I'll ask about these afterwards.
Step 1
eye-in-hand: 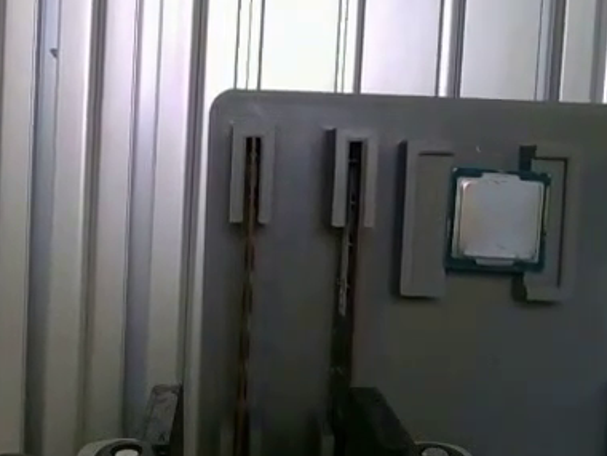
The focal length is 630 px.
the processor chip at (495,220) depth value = 24.1 centimetres
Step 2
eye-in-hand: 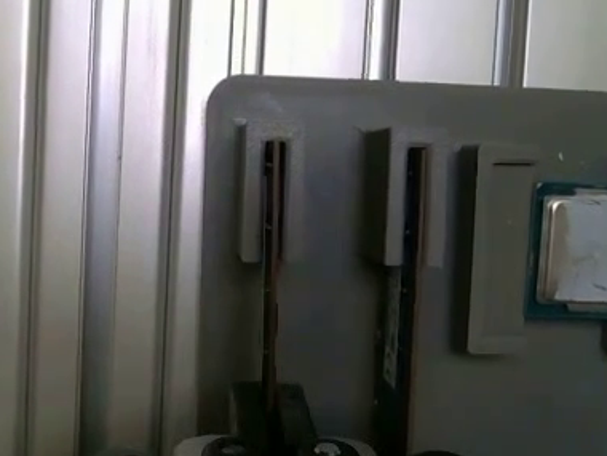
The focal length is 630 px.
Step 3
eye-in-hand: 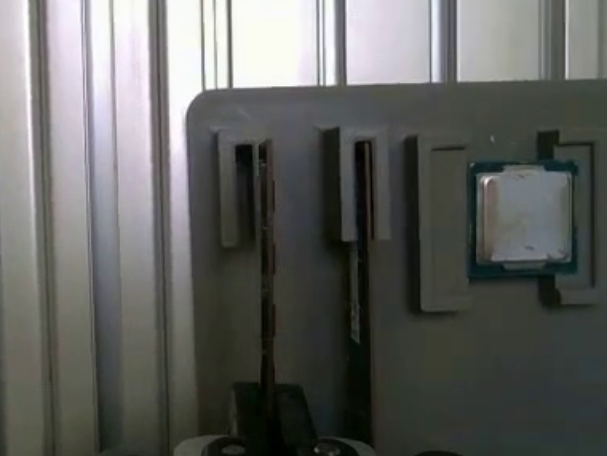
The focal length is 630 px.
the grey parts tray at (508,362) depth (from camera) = 22.7 centimetres
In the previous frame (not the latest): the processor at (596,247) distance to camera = 18.1 centimetres
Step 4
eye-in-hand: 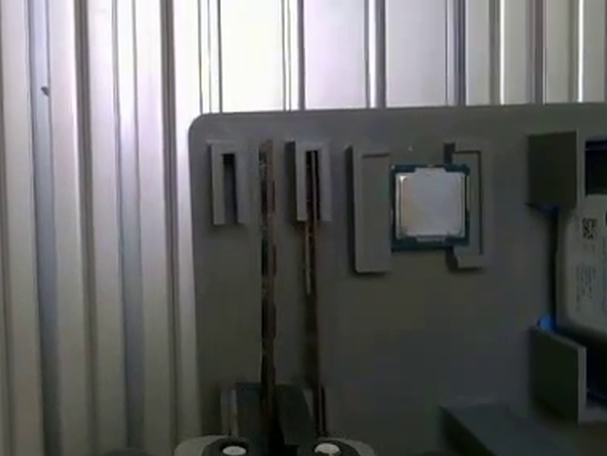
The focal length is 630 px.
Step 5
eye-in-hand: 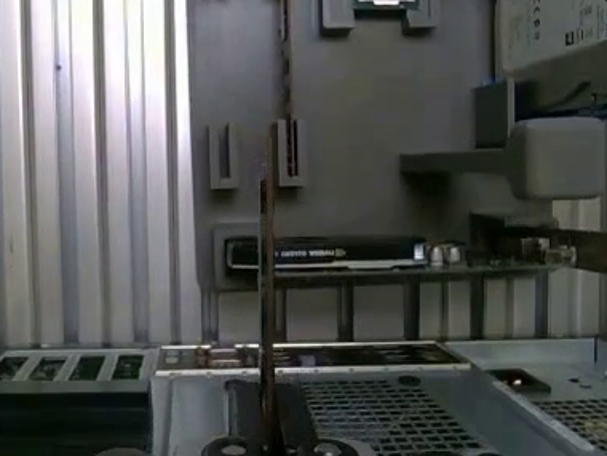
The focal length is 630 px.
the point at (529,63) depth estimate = 32.9 centimetres
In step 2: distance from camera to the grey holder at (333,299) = 18.1 centimetres
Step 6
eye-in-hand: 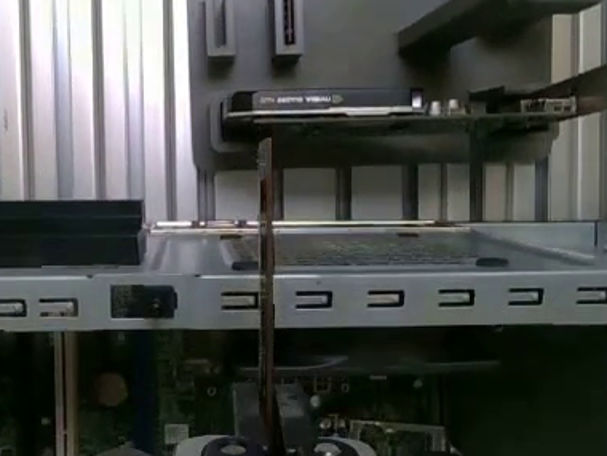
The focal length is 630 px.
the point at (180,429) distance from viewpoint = 34.8 centimetres
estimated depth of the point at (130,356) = 33.7 centimetres
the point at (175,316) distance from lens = 18.5 centimetres
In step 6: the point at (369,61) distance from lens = 35.4 centimetres
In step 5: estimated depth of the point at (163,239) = 34.8 centimetres
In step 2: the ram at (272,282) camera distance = 16.8 centimetres
